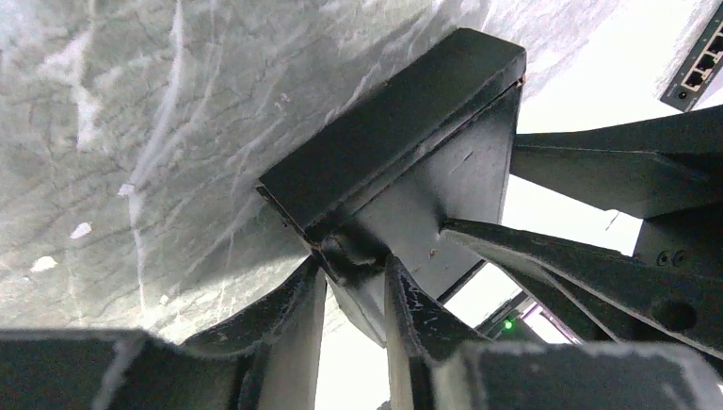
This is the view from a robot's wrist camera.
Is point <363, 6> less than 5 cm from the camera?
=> No
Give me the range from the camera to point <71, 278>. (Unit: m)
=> 0.098 m
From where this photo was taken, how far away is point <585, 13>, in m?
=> 0.172 m
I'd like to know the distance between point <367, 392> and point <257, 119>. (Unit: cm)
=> 30.4 cm
